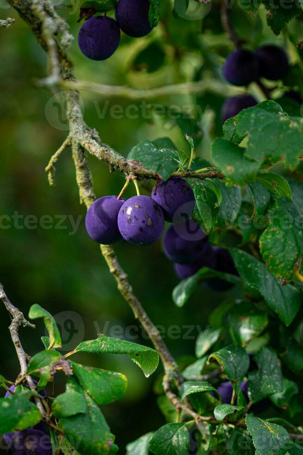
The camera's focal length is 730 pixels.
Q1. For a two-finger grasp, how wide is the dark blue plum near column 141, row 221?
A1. approximately 2.9 cm

